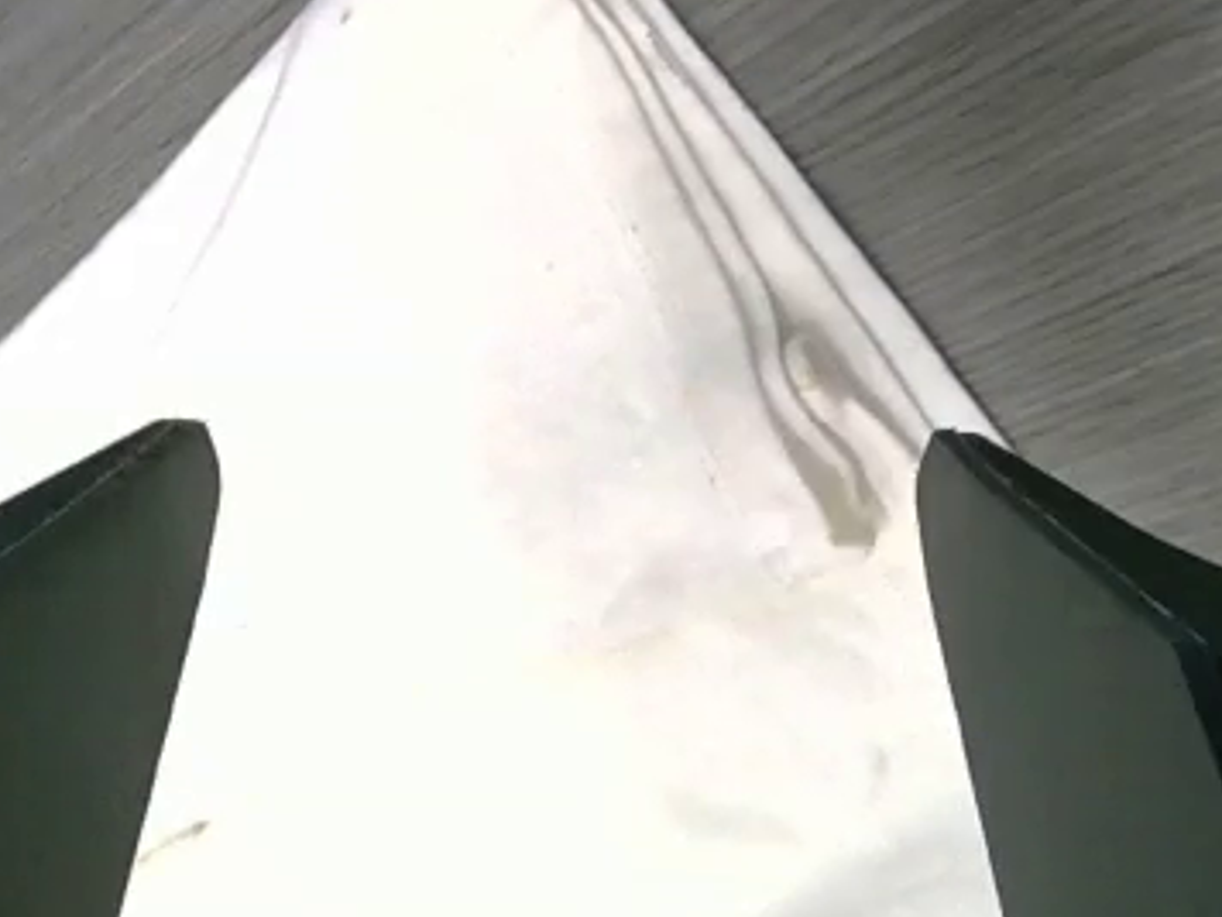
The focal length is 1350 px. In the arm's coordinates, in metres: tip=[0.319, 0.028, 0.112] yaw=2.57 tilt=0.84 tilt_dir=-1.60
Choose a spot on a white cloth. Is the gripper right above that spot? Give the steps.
White cloth: pixel (564, 805)
Where the gripper would land: (844, 315)
Error right in the image ≈ -0.056 m
Error up in the image ≈ -0.110 m
Image right, in the arm's axes = (cos(yaw), sin(yaw)) = (cos(2.57), sin(2.57)) = (-0.841, 0.541)
Image up, in the arm's axes = (-sin(yaw), cos(yaw)) = (-0.541, -0.841)
Move = error right × image right + error up × image up = -0.056 × (-0.841, 0.541) + (-0.110) × (-0.541, -0.841) = (0.107, 0.062) m
Goal = tip + move = (0.319, 0.028) + (0.107, 0.062) = (0.426, 0.090) m
Length of the move = √(0.107² + 0.062²) = 0.124 m
Lined up (within 0.02 m)? 0.124 ≥ 0.02, so no
